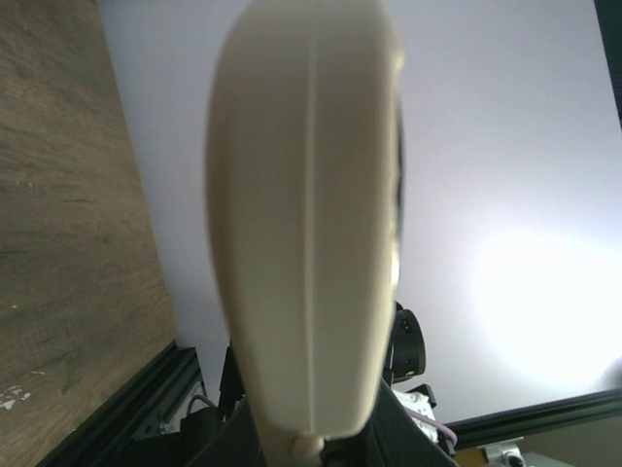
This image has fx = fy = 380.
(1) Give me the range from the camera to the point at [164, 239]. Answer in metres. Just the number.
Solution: 0.751
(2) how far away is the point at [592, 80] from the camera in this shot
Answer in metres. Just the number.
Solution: 0.744
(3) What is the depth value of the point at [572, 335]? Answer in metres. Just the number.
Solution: 0.773
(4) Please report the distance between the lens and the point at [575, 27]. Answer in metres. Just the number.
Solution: 0.739
